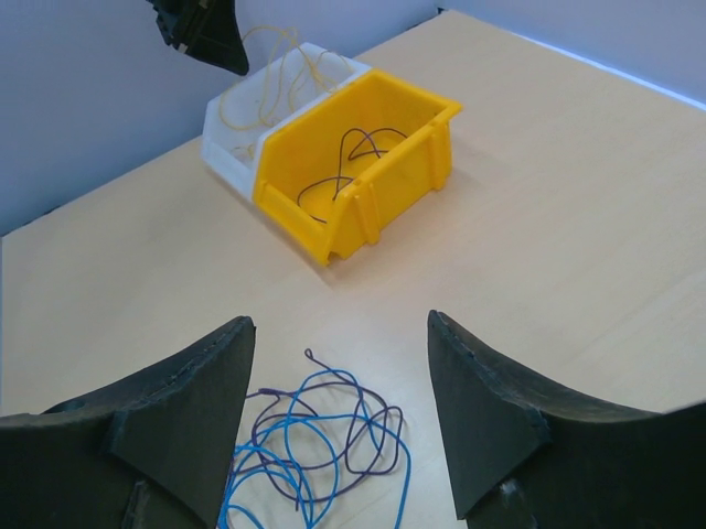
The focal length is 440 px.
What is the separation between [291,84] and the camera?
493 millimetres

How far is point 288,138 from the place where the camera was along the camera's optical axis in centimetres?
40.4

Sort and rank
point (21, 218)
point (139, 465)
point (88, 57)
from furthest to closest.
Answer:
point (21, 218), point (88, 57), point (139, 465)

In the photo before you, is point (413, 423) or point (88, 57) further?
point (88, 57)

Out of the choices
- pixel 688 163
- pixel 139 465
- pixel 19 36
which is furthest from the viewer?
pixel 19 36

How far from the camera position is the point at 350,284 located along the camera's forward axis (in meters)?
0.38

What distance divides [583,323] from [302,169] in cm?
28.3

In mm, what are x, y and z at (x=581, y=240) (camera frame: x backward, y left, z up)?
(-359, -188, 22)

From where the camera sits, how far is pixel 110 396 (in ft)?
0.26

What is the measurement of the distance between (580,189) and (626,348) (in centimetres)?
15.9

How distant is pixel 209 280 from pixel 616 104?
1.489 ft

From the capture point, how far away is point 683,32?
16.05 inches

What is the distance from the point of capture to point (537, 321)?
1.064ft

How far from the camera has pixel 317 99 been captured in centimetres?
42.1

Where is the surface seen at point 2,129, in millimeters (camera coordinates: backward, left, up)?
(-509, 416, 163)

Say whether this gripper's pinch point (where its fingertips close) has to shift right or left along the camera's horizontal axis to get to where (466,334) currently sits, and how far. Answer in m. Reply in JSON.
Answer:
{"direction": "right", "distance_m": 0.035}

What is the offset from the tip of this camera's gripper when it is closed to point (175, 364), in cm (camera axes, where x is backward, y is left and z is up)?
(5.1, 3.5, -0.3)

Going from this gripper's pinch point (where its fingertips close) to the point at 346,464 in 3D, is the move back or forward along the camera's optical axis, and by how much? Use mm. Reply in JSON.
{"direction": "forward", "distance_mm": 139}

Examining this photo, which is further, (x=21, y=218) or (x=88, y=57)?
(x=21, y=218)

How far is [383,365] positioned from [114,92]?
0.48 meters

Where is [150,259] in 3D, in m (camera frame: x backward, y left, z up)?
(-0.456, 0.215, 0.008)

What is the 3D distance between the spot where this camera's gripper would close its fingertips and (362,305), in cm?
21.8

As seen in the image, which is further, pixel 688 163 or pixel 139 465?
pixel 688 163

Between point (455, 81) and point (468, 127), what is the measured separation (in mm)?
98

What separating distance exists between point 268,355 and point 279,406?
4.5 cm

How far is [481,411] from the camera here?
0.09 m

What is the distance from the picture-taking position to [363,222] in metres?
0.37
